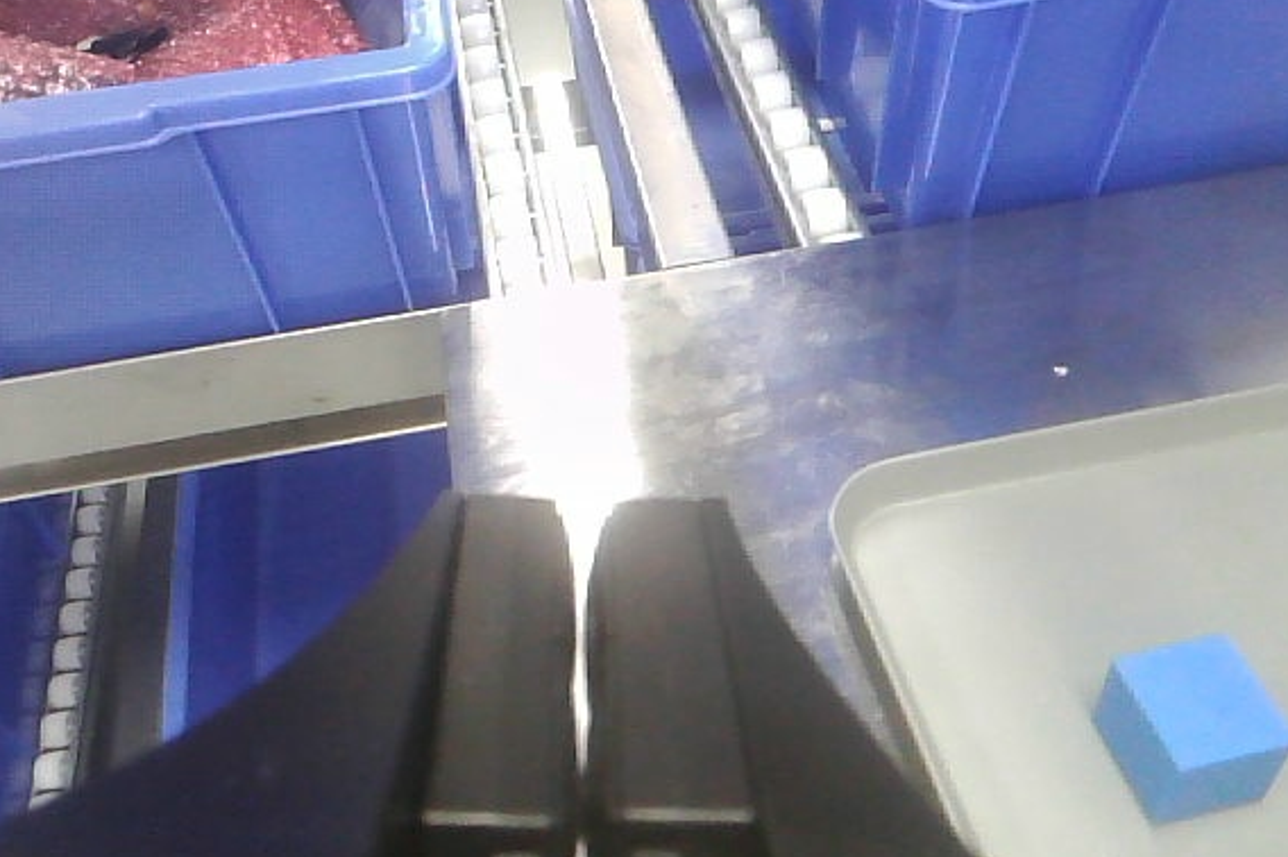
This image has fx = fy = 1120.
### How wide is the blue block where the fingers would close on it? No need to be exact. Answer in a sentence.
The blue block has a width of 2 in.

